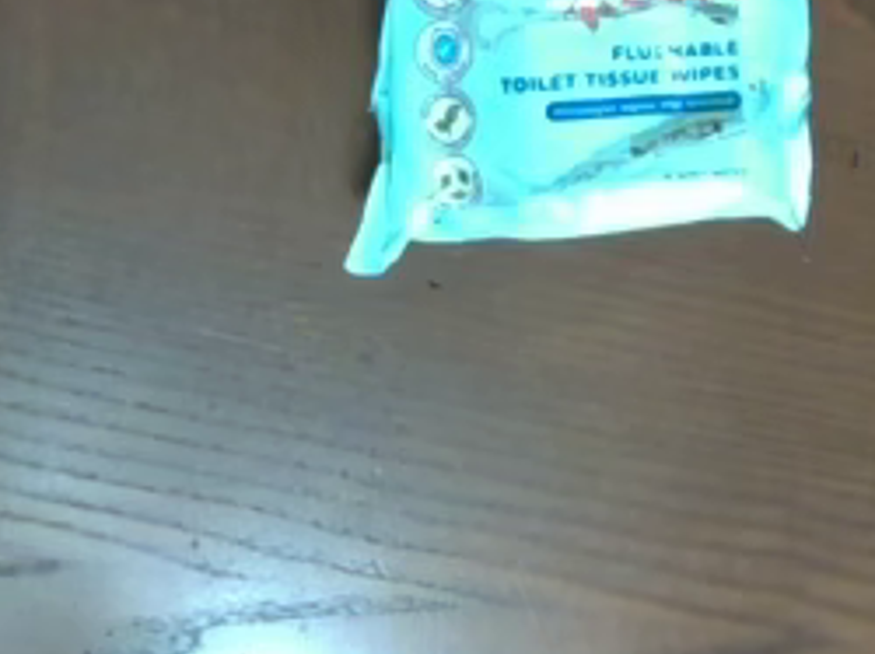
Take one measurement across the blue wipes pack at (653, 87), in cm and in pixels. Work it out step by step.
Physical span: about 10.8 cm
Endpoints: (376, 111), (805, 74)
Apparent span = sqrt((805 - 376)^2 + (111 - 74)^2) = 431 px
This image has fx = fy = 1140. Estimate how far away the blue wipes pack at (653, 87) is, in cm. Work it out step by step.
Distance from the camera = focal length * physical span / apparent span = 1140 * 10.8 / 431 = 28.6 cm
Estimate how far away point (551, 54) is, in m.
0.270
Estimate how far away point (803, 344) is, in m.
0.333
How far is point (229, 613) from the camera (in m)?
0.311
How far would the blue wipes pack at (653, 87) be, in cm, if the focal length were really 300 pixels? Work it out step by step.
Distance from the camera = focal length * physical span / apparent span = 300 * 10.8 / 431 = 7.5 cm
